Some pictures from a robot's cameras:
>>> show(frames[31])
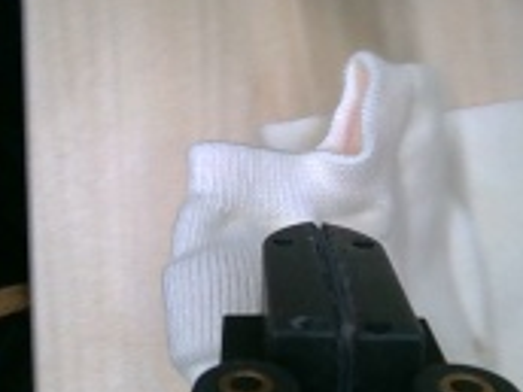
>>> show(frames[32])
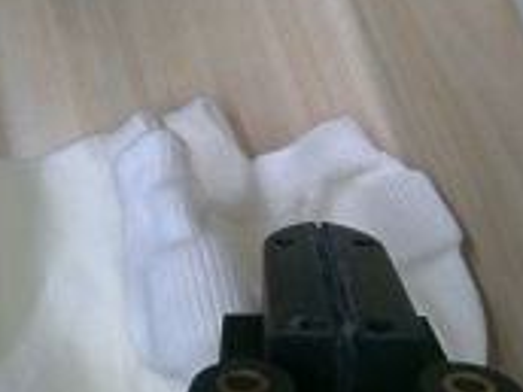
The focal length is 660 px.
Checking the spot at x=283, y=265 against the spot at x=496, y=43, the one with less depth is the spot at x=283, y=265.
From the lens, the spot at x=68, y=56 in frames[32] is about 6.8 inches away.
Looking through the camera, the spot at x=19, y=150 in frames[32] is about 6.6 inches away.
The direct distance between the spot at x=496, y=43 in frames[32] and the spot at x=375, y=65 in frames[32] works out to 1.2 inches.
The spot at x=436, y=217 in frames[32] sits 5.9 inches from the camera.
